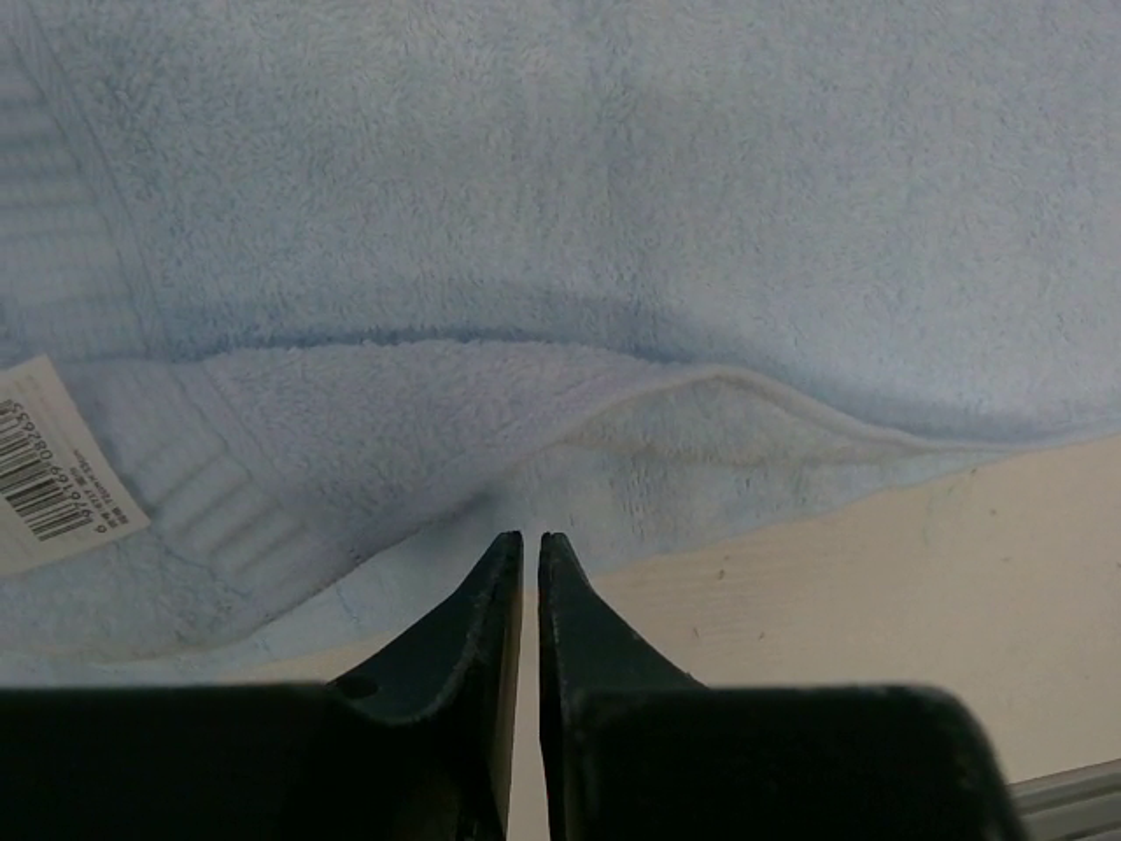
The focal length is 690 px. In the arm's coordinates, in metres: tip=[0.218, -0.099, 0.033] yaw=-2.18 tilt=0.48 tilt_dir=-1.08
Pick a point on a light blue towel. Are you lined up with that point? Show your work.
Light blue towel: pixel (387, 281)
Going straight down, the gripper lands at: (516, 489)
Offset right in the picture ≈ -0.025 m
Offset up in the picture ≈ 0.052 m
Picture right, in the arm's axes = (cos(yaw), sin(yaw)) = (cos(-2.18), sin(-2.18)) = (-0.572, -0.820)
Picture up, in the arm's axes = (-sin(yaw), cos(yaw)) = (0.820, -0.572)
Move = offset right · picture right + offset up · picture up = -0.025 · (-0.572, -0.820) + 0.052 · (0.820, -0.572) = (0.057, -0.009) m
Target = tip + move = (0.218, -0.099) + (0.057, -0.009) = (0.275, -0.108) m
Distance to move = √(0.057² + (-0.009)²) = 0.058 m
Lined up (within 0.02 m)? 0.058 ≥ 0.02, so no
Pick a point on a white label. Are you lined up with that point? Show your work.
White label: pixel (67, 507)
Going straight down, the gripper lands at: (516, 489)
Offset right in the picture ≈ -0.077 m
Offset up in the picture ≈ 0.027 m, after correcting for the viewing angle (in raw pixels, the point is below the landing spot)
Picture right, in the arm's axes = (cos(yaw), sin(yaw)) = (cos(-2.18), sin(-2.18)) = (-0.572, -0.820)
Picture up, in the arm's axes = (-sin(yaw), cos(yaw)) = (0.820, -0.572)
Move = offset right · picture right + offset up · picture up = -0.077 · (-0.572, -0.820) + 0.027 · (0.820, -0.572) = (0.066, 0.048) m
Target = tip + move = (0.218, -0.099) + (0.066, 0.048) = (0.284, -0.051) m
Distance to move = √(0.066² + 0.048²) = 0.082 m
Lined up (within 0.02 m)? 0.082 ≥ 0.02, so no
